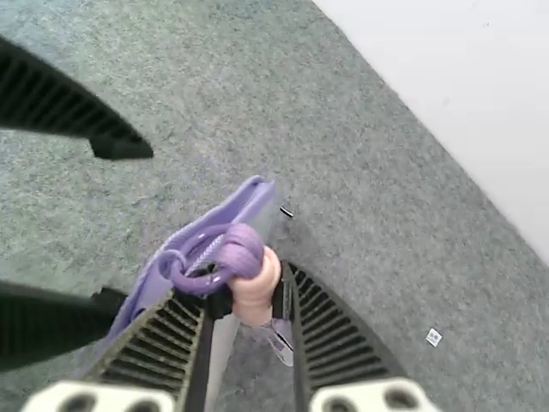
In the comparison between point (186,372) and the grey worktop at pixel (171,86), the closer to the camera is point (186,372).
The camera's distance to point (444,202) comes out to 443 mm.
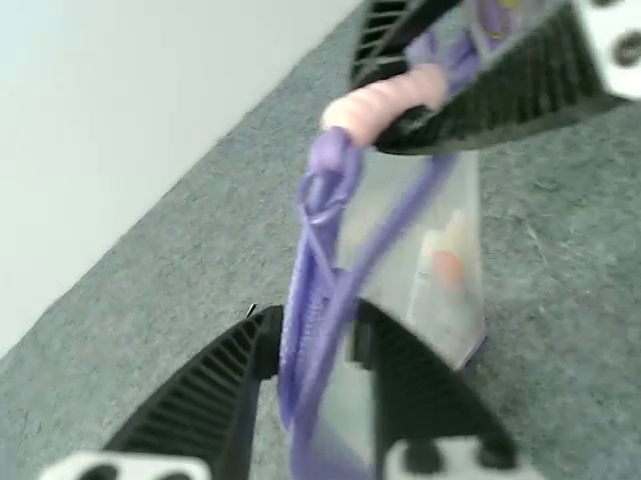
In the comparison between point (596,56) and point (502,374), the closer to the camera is point (596,56).
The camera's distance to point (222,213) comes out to 375 mm.
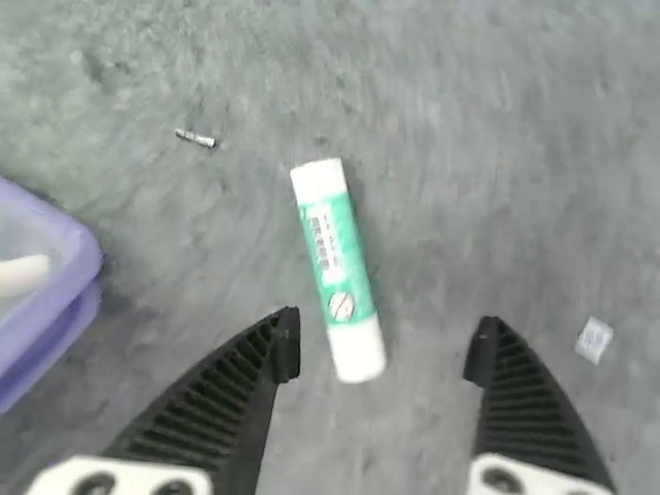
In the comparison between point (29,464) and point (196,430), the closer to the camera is point (196,430).
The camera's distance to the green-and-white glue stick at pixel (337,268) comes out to 189 mm.
